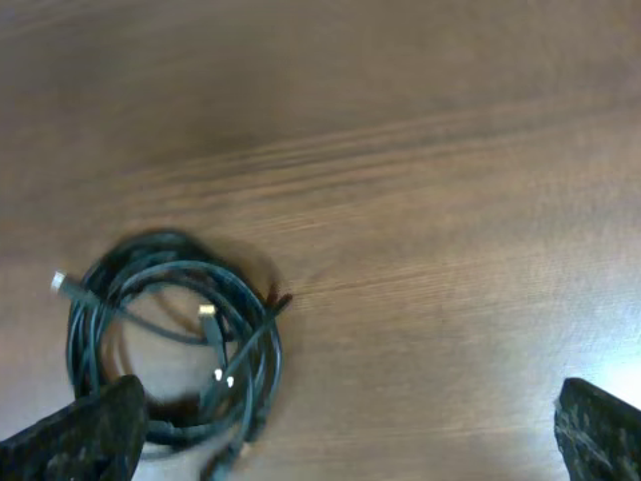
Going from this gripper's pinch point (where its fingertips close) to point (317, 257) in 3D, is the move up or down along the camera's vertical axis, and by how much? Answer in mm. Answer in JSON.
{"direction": "up", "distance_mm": 23}

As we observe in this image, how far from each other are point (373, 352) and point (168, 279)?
0.154 meters

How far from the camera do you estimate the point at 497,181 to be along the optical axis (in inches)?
10.96

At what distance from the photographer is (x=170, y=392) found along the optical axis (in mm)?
321

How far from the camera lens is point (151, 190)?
32.9cm

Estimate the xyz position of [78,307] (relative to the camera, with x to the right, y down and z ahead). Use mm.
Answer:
(-179, 50, 333)

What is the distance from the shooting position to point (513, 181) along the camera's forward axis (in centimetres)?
27.6

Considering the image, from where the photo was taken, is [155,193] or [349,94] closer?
[349,94]

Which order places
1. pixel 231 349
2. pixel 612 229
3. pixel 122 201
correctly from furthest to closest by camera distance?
1. pixel 122 201
2. pixel 231 349
3. pixel 612 229

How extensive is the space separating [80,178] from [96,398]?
0.305m

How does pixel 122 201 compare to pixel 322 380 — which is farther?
pixel 122 201

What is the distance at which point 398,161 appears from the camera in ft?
0.959

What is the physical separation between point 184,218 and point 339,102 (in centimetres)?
13.9

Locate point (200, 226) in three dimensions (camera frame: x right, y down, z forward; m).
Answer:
(-0.086, -0.010, 0.320)

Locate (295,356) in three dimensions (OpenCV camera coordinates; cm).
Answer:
(-1.6, 8.0, 30.3)

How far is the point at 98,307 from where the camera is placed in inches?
12.85

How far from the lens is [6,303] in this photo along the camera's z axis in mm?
351

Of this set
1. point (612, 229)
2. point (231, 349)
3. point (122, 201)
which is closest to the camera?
point (612, 229)

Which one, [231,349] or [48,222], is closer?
[231,349]

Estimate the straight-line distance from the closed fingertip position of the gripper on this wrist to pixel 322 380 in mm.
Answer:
213

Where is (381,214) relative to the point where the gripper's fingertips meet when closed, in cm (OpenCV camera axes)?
(3.5, -5.2, 19.9)

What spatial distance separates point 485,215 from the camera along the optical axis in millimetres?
279

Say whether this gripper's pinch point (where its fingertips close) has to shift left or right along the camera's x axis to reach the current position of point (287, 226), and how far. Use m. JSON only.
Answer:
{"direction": "left", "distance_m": 0.029}

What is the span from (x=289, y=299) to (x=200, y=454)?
12.9 cm

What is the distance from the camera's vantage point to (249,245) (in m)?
0.312

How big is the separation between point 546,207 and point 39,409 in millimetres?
396

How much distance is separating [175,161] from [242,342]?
5.55 inches
